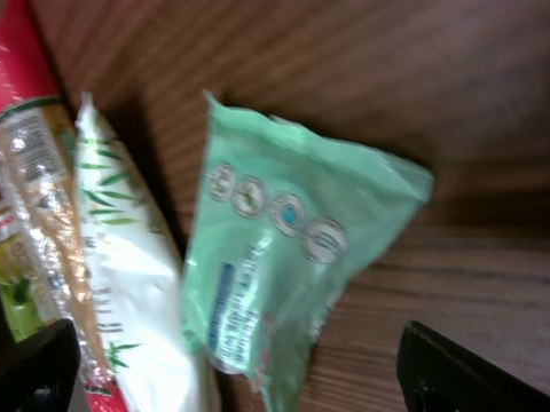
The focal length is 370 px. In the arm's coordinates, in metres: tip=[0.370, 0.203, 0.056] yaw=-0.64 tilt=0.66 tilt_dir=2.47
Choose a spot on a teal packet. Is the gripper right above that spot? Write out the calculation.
Teal packet: at (285, 263)
Where the gripper would land: (303, 278)
Error right in the picture ≈ -0.007 m
Error up in the picture ≈ 0.002 m
Picture right, in the arm's axes = (cos(yaw), sin(yaw)) = (cos(-0.64), sin(-0.64)) = (0.802, -0.597)
Picture up, in the arm's axes = (-sin(yaw), cos(yaw)) = (0.597, 0.802)
Move = error right × picture right + error up × picture up = -0.007 × (0.802, -0.597) + 0.002 × (0.597, 0.802) = (-0.004, 0.006) m
New position = tip + move = (0.370, 0.203) + (-0.004, 0.006) = (0.366, 0.209) m
Distance to move = √((-0.004)² + 0.006²) = 0.007 m
Lined up (within 0.02 m)? 0.007 < 0.02, so yes
